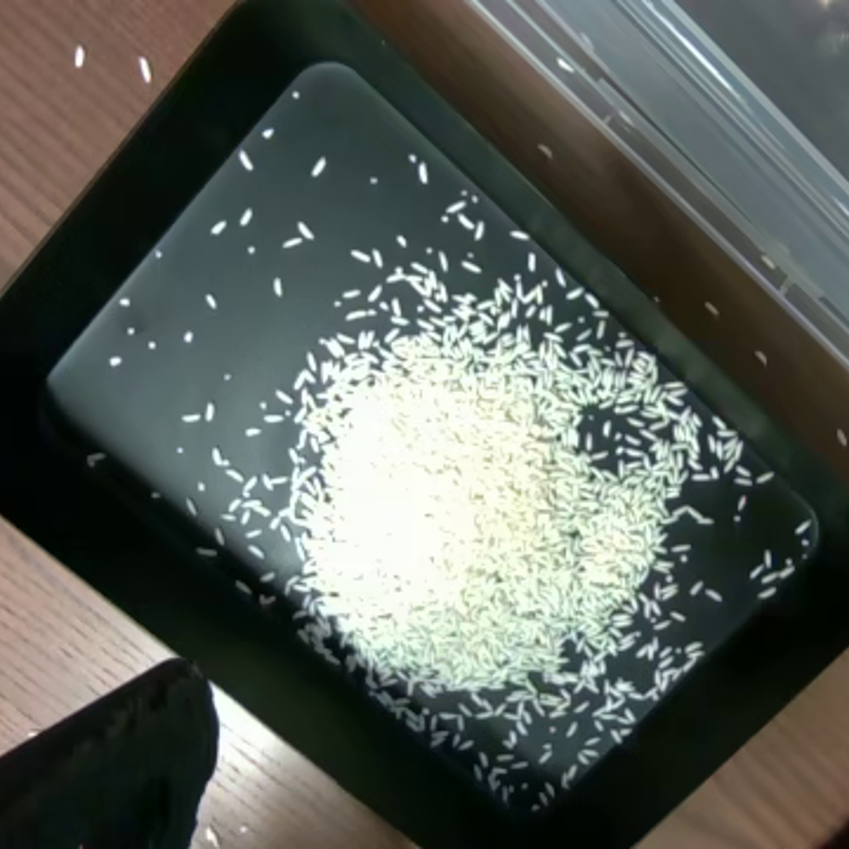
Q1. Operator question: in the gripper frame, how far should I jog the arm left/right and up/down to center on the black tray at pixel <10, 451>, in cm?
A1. left by 17.7 cm / down by 4.9 cm

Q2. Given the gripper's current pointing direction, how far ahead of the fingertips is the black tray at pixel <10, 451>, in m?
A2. 0.157 m

